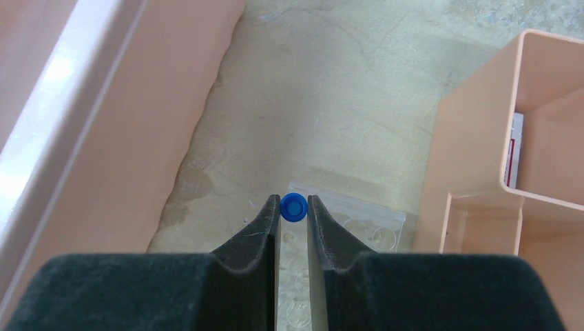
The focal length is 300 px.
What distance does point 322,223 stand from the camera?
0.343ft

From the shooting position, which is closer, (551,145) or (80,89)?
(80,89)

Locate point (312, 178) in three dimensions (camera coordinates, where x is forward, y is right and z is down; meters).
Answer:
(0.223, 0.011, 0.006)

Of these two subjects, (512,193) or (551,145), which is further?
(551,145)

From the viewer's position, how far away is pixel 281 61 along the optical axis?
238 millimetres

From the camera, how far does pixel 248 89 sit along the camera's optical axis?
234mm

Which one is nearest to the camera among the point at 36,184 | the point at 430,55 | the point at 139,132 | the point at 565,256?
the point at 36,184

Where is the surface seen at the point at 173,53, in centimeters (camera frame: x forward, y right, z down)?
(13.7, -5.7, -5.4)

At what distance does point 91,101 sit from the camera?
3.36 inches

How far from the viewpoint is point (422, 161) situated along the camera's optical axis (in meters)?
0.226

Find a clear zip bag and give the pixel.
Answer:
[348,223]

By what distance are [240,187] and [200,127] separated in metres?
0.056

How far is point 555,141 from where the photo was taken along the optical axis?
0.624ft

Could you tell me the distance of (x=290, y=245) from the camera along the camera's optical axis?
0.704 feet

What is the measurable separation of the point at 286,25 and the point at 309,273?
210 mm

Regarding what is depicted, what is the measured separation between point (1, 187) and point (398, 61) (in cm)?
24.5

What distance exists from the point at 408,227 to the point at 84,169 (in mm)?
198

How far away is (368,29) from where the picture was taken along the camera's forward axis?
244 mm
